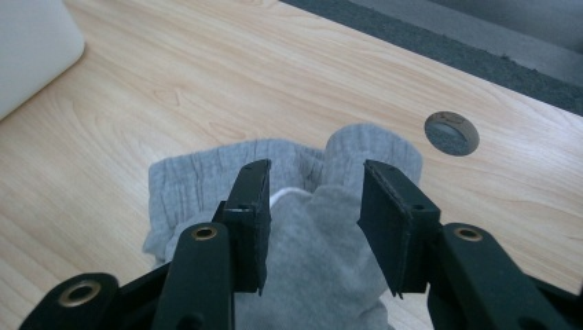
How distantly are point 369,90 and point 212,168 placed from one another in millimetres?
181

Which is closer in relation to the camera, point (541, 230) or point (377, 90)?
point (541, 230)

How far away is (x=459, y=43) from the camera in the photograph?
1211mm

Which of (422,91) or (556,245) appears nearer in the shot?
(556,245)

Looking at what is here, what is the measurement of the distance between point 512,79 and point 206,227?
4.599 feet

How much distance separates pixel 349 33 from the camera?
13.20 inches

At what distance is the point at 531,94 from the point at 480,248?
4.458 feet

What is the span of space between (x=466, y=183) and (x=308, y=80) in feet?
0.563

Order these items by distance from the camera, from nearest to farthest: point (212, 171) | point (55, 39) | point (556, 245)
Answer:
point (212, 171) → point (556, 245) → point (55, 39)

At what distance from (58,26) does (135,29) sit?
0.076 m

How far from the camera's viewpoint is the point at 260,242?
0.076m

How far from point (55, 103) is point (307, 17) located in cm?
27.5

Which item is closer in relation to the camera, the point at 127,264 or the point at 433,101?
the point at 127,264

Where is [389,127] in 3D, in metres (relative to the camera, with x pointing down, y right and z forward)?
(-0.034, 0.091, 0.275)

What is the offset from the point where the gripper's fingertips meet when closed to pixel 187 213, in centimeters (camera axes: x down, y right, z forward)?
(2.5, -7.5, 8.0)

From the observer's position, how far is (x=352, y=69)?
0.309 meters

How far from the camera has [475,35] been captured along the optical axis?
1240mm

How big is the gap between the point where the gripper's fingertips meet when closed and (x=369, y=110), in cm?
19.2

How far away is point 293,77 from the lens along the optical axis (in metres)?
0.301

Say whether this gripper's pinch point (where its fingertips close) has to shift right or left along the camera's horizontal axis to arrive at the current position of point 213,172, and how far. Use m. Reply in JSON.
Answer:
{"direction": "left", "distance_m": 0.059}

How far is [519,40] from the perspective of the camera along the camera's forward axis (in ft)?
4.024

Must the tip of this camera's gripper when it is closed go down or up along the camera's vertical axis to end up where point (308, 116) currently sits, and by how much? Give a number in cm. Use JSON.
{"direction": "up", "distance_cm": 5.2}

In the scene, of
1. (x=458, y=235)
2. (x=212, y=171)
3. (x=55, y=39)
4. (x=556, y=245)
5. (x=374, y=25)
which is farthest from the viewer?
(x=374, y=25)

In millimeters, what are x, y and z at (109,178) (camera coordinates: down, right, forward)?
(11, -149, 243)

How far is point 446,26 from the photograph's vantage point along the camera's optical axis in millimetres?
1258

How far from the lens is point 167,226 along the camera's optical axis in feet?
0.622

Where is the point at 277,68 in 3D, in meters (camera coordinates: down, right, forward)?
(-0.099, -0.014, 0.307)
